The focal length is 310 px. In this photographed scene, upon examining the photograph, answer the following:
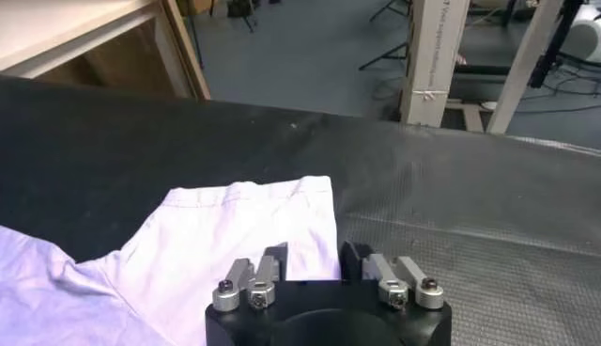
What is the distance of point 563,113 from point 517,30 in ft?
3.801

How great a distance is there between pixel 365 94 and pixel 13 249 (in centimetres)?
187.4

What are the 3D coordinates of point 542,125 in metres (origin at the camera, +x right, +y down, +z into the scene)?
(1.208, -0.263, 1.537)

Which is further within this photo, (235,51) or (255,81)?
(235,51)

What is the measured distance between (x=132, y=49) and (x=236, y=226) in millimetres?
1039

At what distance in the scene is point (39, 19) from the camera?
80.5 centimetres

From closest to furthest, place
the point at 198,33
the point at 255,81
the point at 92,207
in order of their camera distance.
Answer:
the point at 92,207 < the point at 255,81 < the point at 198,33

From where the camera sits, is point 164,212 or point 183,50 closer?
point 164,212

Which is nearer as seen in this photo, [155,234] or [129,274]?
[129,274]

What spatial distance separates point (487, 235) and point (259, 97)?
1.924 meters

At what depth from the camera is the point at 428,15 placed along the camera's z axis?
0.840 meters

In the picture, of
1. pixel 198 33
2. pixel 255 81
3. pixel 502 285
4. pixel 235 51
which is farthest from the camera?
pixel 198 33

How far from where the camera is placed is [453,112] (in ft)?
5.399

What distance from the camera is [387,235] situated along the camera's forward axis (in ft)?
0.767

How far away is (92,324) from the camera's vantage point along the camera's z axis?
20.0cm

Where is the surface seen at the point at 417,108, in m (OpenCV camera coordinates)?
(0.388, -0.232, 1.036)

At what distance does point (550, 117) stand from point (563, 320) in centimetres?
184.1

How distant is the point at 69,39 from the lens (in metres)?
0.709

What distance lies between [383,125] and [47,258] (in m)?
0.321

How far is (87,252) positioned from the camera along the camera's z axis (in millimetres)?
247

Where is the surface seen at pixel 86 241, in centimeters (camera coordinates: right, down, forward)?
(-17.9, 5.3, 25.5)

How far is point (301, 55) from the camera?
242.0 centimetres

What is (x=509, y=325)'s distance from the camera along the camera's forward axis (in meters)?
0.182
